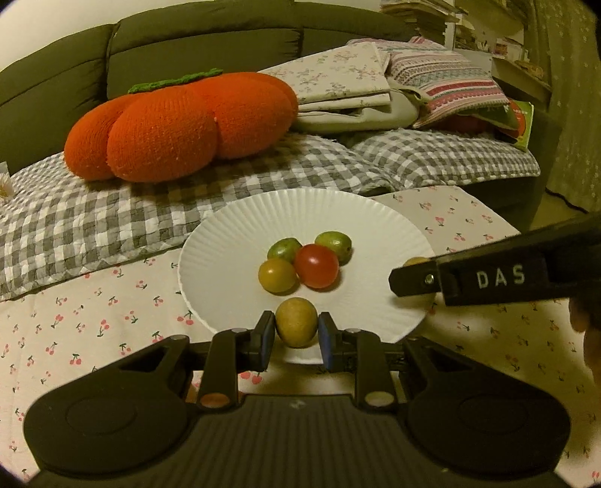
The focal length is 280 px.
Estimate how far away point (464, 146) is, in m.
0.462
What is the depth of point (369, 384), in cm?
6.8
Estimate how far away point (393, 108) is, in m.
0.469
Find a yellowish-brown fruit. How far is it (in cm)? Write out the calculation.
Location: (296, 322)
Edge pixels: (296, 297), (296, 348)
Span in pixels = 348 - 297 = 51 px
True span: about 2.8 cm
Distance from the camera = focal length * true span / span in pixels = 280 * 2.8 / 51 = 15.4 cm
